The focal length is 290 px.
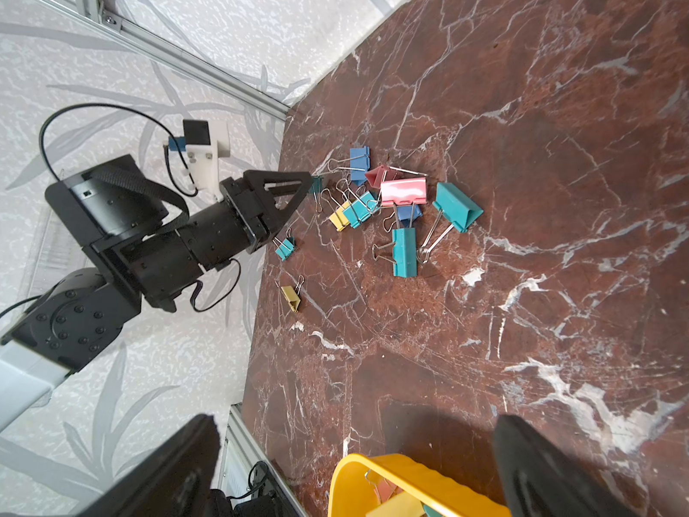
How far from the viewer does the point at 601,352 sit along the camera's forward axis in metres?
0.189

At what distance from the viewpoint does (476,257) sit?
0.893ft

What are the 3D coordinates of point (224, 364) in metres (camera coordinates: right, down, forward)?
(-0.298, 0.247, 0.733)

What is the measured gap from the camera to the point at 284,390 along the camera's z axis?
53.1cm

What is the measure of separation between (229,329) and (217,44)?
1.952 ft

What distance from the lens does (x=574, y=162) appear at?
0.218m

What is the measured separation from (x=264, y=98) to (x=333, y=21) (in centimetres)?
29.3

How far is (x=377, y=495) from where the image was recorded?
0.302m

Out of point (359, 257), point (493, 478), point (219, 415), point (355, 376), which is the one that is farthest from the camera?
point (219, 415)

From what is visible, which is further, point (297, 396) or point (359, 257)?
point (297, 396)

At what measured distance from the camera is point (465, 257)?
28.0 centimetres

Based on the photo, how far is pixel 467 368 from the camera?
261 millimetres

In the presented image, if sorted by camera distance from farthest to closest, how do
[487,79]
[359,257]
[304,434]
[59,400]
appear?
[59,400]
[304,434]
[359,257]
[487,79]

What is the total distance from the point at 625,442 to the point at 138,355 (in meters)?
0.773

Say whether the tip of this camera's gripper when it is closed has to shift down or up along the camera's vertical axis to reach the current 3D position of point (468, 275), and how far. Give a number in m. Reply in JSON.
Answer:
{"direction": "up", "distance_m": 0.036}

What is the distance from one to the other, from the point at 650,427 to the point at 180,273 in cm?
37.8

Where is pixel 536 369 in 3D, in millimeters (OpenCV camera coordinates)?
(148, 80, 218)

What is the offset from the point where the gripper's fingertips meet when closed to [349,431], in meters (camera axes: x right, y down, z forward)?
(0.003, 0.158, 0.282)

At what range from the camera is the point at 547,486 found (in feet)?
0.223

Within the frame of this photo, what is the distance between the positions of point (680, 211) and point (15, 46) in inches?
35.94

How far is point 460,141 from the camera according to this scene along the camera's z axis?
1.005 ft

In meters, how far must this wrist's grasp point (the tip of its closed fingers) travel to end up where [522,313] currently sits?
0.197

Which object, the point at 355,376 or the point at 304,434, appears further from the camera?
the point at 304,434

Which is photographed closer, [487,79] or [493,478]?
[493,478]

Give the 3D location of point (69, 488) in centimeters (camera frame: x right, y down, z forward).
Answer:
(-53.0, 41.5, 57.7)

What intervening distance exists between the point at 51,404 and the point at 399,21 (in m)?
0.869

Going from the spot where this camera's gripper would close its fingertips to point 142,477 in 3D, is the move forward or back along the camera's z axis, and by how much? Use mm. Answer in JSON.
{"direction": "back", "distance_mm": 26}
